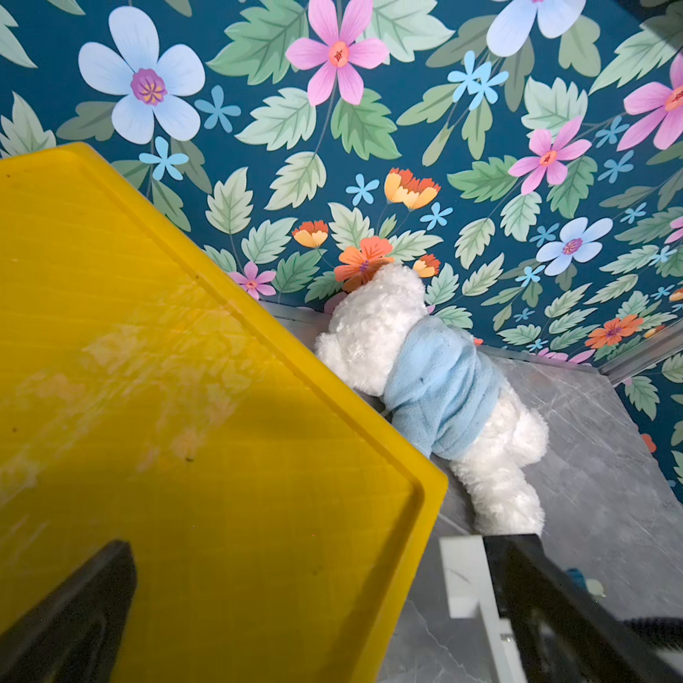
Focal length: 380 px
fingertips to the teddy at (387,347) = 294 millimetres
